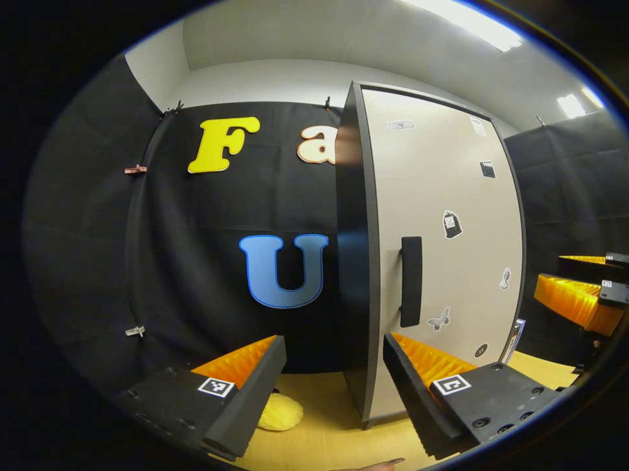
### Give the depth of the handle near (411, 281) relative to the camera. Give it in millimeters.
242

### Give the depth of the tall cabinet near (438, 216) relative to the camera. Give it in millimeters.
280

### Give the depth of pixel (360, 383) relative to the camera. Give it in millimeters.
310

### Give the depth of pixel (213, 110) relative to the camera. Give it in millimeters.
734

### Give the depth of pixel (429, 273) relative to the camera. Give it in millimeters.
273

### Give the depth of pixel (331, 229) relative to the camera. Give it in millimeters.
780

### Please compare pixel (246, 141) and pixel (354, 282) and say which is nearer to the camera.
pixel (354, 282)

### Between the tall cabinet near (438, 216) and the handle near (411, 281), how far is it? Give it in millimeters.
126

